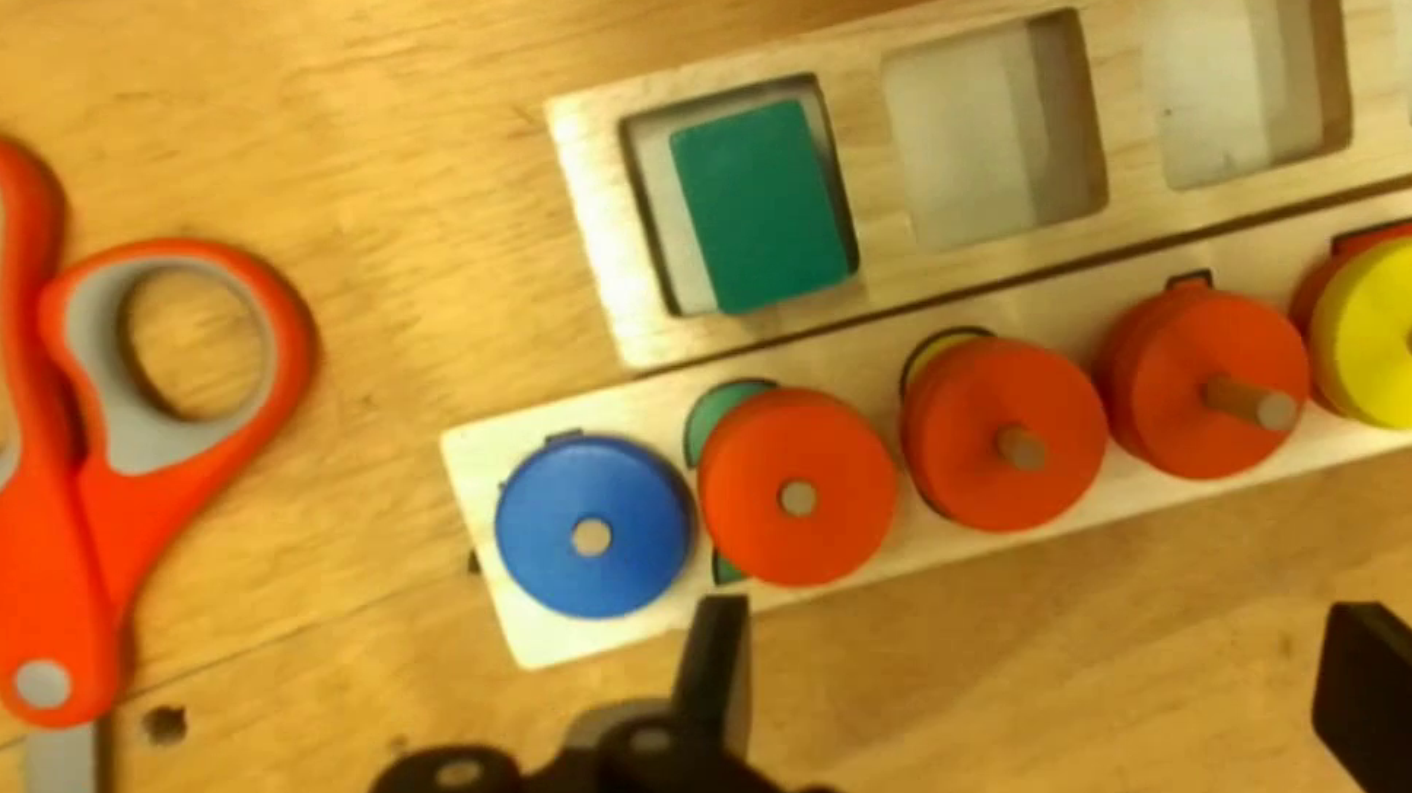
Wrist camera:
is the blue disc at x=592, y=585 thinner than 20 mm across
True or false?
False
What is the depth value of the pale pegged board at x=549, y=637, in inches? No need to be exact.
Roughly 9 in from the viewpoint.
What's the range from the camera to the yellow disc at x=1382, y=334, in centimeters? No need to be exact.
20 cm from the camera.
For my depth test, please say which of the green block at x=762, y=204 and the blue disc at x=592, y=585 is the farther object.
The blue disc is the more distant one.
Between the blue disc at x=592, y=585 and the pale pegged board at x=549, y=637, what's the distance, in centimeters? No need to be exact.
Roughly 2 cm in a straight line.
